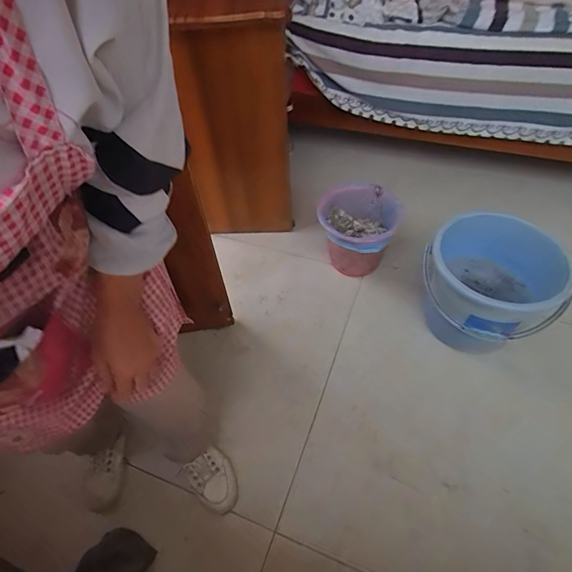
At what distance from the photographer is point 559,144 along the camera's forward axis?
1.22m

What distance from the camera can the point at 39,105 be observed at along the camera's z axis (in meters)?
0.20

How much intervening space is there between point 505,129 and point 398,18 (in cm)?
49.8

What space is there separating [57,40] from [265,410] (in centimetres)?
95.9

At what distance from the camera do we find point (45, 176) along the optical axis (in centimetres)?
23.2

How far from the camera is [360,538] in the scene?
830mm

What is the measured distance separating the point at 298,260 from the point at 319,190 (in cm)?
63.4

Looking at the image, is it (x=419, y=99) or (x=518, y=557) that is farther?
(x=419, y=99)

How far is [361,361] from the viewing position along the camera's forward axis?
3.564 feet

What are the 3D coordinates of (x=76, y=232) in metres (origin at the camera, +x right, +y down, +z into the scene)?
(-0.204, -0.052, 0.374)

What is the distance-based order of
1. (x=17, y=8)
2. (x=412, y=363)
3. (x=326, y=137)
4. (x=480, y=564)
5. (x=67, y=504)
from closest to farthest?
(x=17, y=8) → (x=480, y=564) → (x=67, y=504) → (x=412, y=363) → (x=326, y=137)

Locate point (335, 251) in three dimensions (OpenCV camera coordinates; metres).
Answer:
(0.168, -0.117, 1.303)

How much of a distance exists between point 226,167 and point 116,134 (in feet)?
3.37

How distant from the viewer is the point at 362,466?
0.92 metres

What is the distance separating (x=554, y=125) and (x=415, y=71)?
49.9 cm

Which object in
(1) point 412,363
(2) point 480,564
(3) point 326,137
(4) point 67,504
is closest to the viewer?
(2) point 480,564

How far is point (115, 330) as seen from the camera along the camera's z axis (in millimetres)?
480

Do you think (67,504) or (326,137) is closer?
(67,504)

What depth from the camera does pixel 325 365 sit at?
109.6cm

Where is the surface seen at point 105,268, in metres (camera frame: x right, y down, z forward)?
(-0.199, -0.019, 0.423)

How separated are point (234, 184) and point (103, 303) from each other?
0.92m

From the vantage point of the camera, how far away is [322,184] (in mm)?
1824

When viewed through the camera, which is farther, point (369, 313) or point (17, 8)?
point (369, 313)
